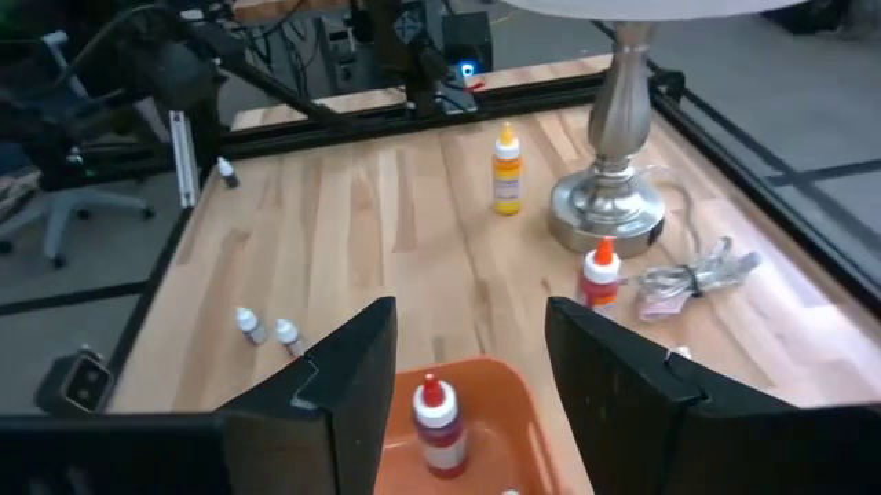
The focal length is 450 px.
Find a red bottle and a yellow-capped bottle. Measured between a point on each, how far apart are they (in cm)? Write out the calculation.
Red bottle: at (435, 406), depth ≈ 28.5 cm
Yellow-capped bottle: at (505, 158), depth ≈ 51.2 cm
Offset in the image plane ≈ 21.6 cm
Depth offset = 51.2 − 28.5 = 22.7 cm
Total distance = √(offset in the image plane² + depth offset²) = √(21.6² + 22.7²) = 31.3 cm
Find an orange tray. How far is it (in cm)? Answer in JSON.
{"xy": [510, 455], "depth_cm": 34.7}
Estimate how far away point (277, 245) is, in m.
0.571
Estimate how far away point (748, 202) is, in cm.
53.4
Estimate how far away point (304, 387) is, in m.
0.064
